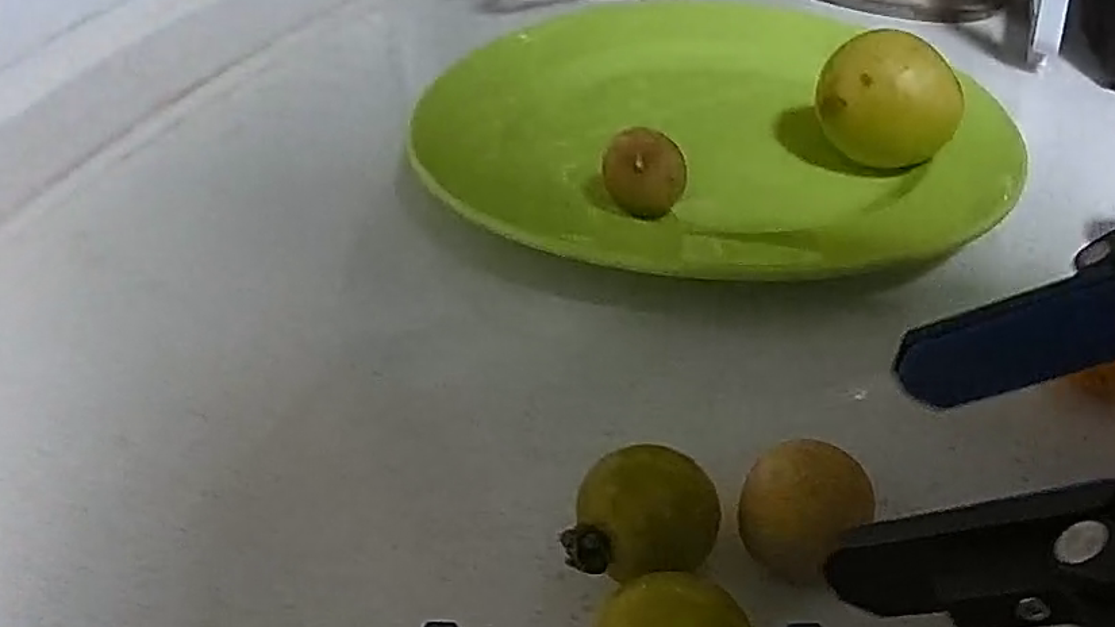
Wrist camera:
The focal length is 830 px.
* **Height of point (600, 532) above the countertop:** 0.019m.
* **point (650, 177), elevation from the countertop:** 0.022m.
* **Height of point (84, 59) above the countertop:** 0.048m.
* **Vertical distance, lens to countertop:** 0.145m.
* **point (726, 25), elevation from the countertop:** 0.017m.
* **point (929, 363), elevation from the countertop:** 0.036m.
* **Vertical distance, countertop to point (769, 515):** 0.019m.
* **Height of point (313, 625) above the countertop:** 0.000m.
